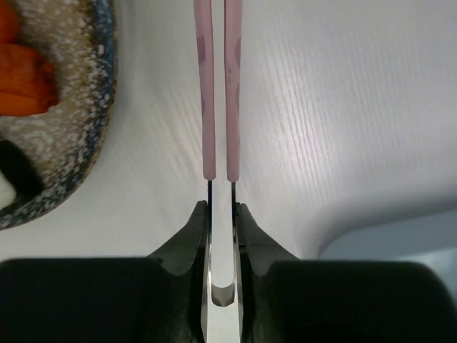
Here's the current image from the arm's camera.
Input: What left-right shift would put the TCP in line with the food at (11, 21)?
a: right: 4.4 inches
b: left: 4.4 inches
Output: b: left: 4.4 inches
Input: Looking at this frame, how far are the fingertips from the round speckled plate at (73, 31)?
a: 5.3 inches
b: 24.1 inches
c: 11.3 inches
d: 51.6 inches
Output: a: 5.3 inches
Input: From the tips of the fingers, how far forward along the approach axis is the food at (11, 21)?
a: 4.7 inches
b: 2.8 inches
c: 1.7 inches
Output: b: 2.8 inches
